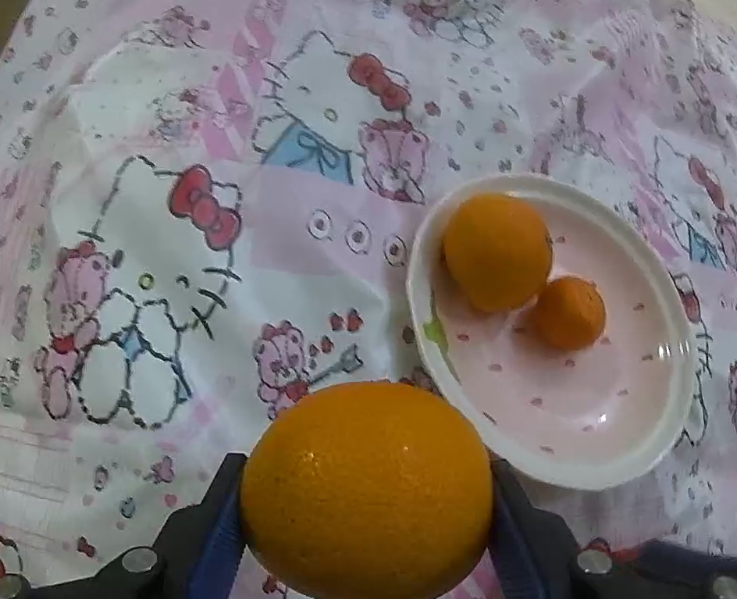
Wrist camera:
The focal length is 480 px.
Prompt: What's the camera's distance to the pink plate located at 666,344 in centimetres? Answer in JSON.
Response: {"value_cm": 27.5}

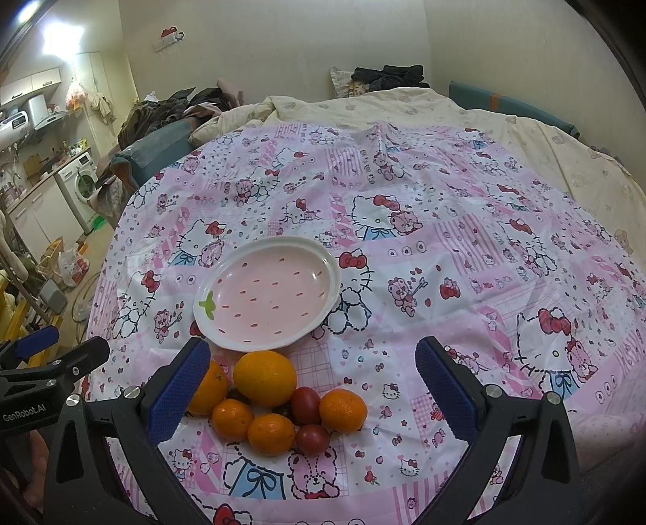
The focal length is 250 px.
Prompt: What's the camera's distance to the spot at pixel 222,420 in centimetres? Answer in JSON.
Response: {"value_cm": 18.9}

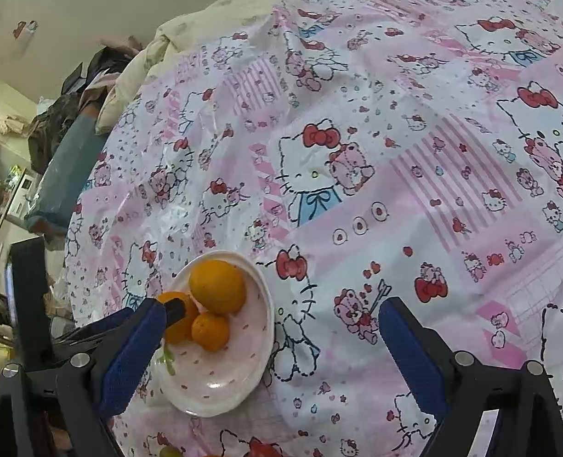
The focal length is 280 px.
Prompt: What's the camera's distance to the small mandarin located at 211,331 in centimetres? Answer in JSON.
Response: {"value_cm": 28.6}

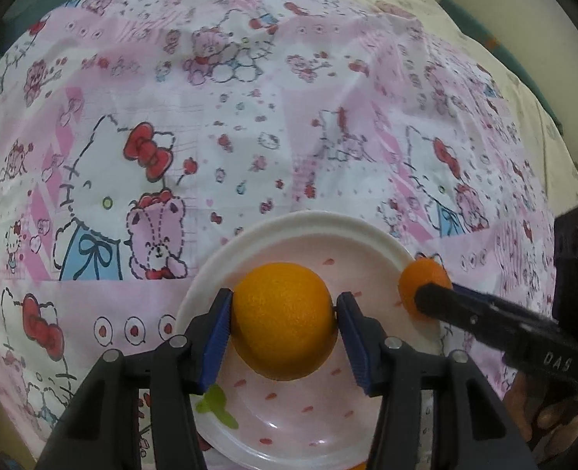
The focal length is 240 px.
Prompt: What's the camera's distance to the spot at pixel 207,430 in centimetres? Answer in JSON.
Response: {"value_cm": 10.3}

